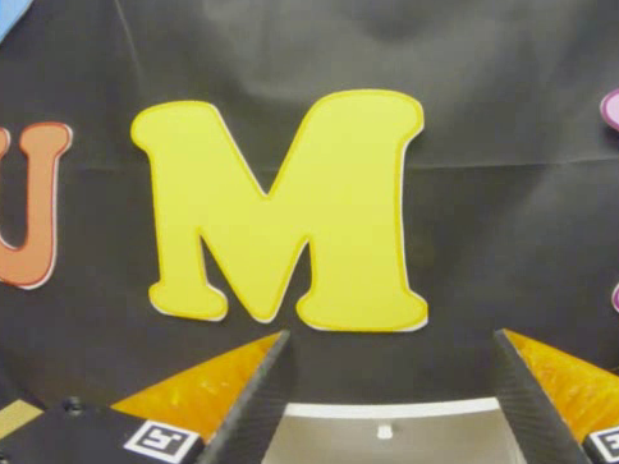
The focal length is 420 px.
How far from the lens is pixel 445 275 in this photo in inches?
16.58

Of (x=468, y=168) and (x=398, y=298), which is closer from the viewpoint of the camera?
(x=468, y=168)

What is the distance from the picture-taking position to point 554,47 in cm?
35.4

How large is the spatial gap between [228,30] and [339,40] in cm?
14.2

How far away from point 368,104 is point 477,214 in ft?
0.581

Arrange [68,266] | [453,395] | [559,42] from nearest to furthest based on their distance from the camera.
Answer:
[559,42]
[453,395]
[68,266]

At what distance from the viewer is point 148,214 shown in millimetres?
489

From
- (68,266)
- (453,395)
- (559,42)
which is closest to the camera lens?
(559,42)

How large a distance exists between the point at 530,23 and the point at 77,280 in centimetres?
70.7

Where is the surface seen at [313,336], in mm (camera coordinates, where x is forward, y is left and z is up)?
(468, -1, -140)

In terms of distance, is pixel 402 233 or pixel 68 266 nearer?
pixel 402 233

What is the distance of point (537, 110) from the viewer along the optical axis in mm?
371

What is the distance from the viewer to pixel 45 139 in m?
0.508

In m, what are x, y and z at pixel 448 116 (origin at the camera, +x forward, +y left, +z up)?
(0.398, -0.145, 0.137)

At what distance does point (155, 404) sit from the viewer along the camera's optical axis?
0.347ft

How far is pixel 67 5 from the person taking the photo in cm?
47.0

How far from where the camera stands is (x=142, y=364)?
1.722ft

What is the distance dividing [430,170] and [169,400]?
1.206ft

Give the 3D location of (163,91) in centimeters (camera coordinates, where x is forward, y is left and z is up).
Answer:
(46.3, 19.1, 18.7)

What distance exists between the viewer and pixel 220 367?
137 millimetres

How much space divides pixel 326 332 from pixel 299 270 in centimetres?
8.9

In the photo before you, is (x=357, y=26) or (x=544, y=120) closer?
(x=544, y=120)

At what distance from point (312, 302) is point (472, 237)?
19.3 centimetres
